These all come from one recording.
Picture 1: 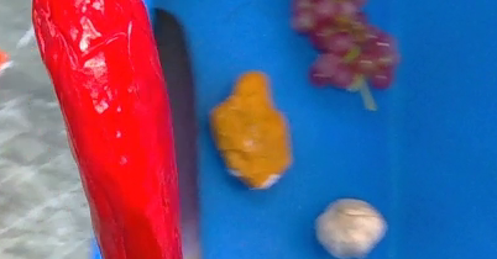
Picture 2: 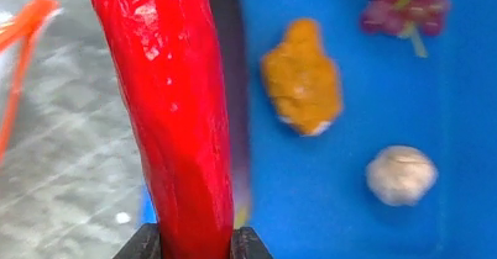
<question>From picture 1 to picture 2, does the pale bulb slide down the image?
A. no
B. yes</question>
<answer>A.</answer>
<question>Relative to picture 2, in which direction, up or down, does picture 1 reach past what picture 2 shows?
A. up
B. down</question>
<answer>A.</answer>
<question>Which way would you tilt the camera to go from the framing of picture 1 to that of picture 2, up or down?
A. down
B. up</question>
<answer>A.</answer>
